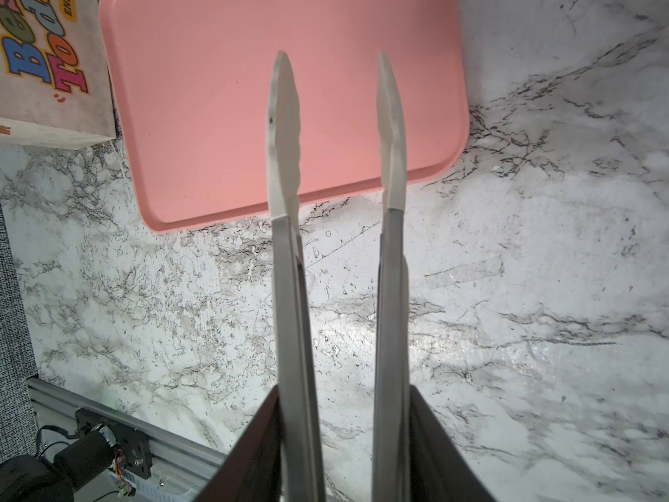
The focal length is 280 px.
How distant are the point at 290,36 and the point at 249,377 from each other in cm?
33.7

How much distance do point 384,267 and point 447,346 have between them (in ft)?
0.582

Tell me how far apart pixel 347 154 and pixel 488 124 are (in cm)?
10.9

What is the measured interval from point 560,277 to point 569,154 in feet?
0.255

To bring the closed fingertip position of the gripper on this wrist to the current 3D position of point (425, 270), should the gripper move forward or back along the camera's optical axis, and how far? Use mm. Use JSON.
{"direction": "forward", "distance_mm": 134}

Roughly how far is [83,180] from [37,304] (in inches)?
12.14

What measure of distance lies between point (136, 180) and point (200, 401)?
0.921ft

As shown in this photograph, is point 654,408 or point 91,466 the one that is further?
point 91,466

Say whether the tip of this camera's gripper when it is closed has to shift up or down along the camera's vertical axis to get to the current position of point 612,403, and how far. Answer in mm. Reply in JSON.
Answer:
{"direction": "down", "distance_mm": 52}

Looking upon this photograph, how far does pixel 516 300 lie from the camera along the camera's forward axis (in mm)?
204

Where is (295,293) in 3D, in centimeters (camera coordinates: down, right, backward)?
(1.2, -1.2, -8.9)

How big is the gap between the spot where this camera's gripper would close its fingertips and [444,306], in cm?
15.9

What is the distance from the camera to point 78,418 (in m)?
0.540

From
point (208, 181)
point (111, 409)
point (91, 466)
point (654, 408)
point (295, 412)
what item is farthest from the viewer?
point (111, 409)

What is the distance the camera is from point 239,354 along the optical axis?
1.127ft

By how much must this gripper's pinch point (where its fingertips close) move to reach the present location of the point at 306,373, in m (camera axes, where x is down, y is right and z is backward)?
(-0.015, -0.011, 0.014)

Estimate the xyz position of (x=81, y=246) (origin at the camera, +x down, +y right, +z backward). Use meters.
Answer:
(-0.007, -0.399, -0.461)

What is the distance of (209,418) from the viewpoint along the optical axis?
1.277 feet

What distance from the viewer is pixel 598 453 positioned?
7.80 inches

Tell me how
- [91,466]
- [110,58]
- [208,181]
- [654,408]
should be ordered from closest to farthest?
[654,408], [208,181], [110,58], [91,466]

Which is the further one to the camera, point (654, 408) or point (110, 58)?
point (110, 58)

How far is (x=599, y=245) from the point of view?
17.7 cm

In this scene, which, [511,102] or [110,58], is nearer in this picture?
[511,102]

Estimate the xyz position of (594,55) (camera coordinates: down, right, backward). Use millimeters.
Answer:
(-113, 160, -162)

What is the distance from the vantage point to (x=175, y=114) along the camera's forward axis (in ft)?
1.047

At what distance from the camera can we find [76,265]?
476 millimetres

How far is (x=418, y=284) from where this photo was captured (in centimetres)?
23.4
